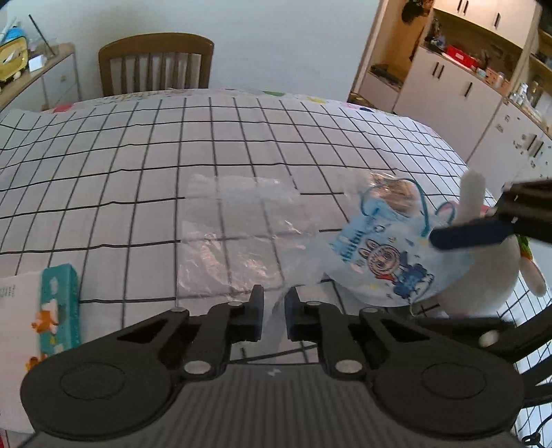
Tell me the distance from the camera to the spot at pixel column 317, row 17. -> Approximately 81.3 cm
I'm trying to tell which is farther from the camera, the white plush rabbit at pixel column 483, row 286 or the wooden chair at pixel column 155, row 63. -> The wooden chair
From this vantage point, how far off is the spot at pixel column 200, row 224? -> Approximately 20.6 cm
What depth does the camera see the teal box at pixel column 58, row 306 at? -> Approximately 11.6 cm
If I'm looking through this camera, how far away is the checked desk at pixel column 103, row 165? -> Approximately 22.9 cm
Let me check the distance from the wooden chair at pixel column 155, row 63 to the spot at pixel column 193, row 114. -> Approximately 73.3 cm
